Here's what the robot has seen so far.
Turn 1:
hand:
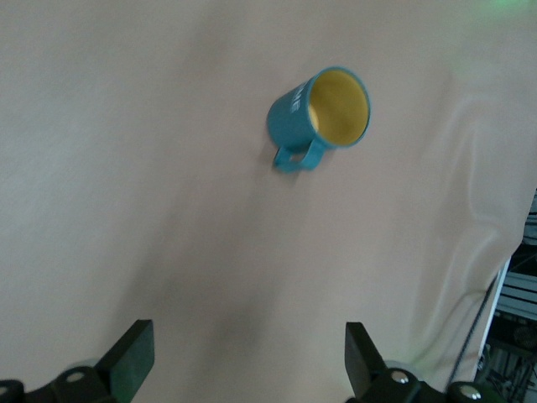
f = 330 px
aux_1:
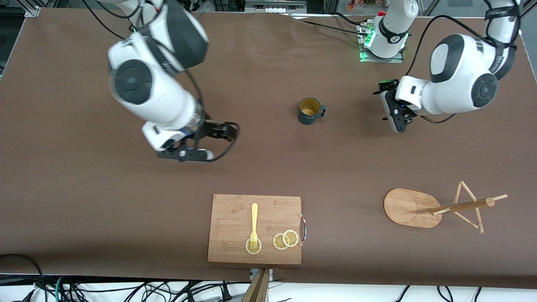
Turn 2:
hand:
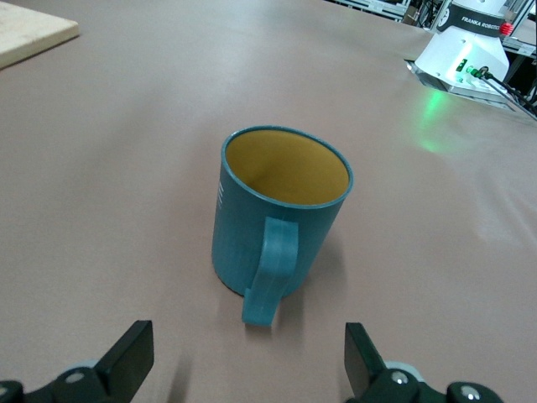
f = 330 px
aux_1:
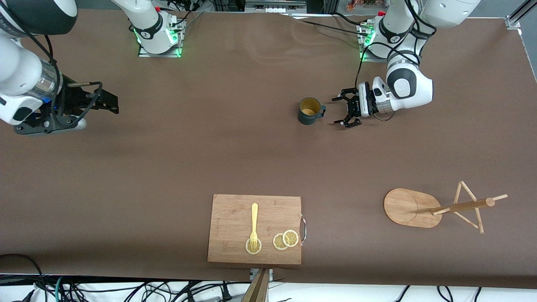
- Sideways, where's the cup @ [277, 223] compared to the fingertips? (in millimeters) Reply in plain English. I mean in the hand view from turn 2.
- To line the gripper up with the cup @ [277, 223], it needs to move 13 mm right.
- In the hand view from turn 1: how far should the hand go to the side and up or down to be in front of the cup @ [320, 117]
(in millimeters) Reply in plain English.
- The alignment correction needed for the cup @ [320, 117] in the end effector's frame is 68 mm right and 147 mm up.
